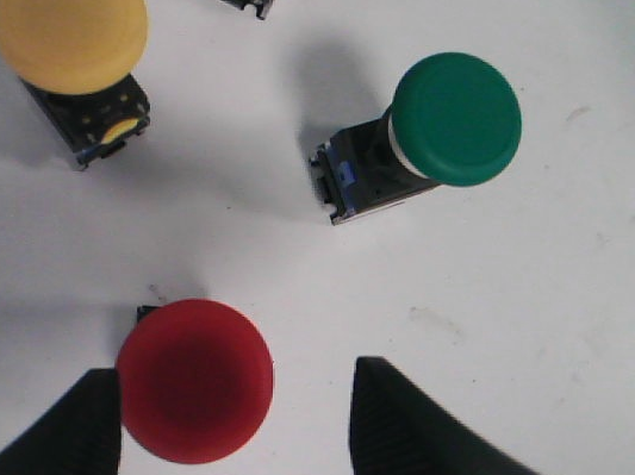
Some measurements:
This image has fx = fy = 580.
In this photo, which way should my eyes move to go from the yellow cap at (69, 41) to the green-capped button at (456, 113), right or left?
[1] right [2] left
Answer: 1
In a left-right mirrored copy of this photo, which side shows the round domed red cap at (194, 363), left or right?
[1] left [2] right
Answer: 2
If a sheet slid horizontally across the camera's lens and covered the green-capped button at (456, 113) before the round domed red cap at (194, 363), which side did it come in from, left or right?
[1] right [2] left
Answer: 1
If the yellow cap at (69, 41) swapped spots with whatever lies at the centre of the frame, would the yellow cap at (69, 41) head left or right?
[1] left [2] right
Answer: 2
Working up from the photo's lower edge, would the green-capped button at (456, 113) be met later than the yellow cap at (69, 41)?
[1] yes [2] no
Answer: 2
